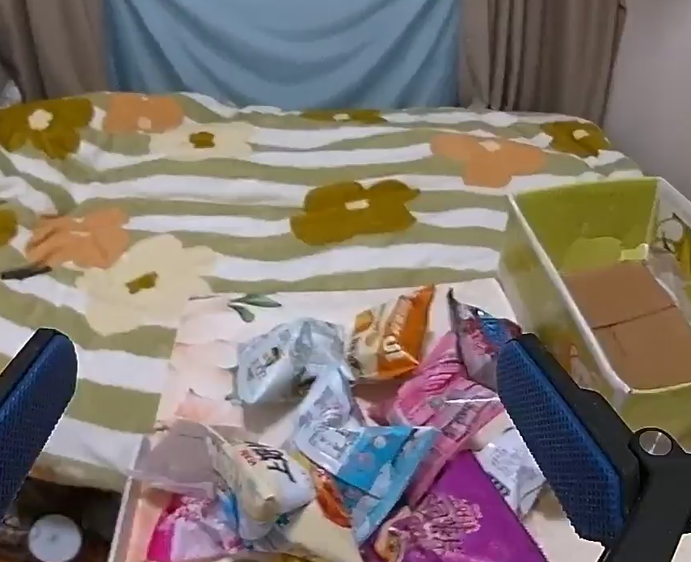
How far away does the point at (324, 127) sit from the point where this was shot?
Roughly 133.3 centimeters.
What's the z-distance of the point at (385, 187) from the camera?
Somewhere near 111.5 centimeters.
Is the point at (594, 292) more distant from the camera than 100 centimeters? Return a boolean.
False
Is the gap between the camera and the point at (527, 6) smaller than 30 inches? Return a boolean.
False
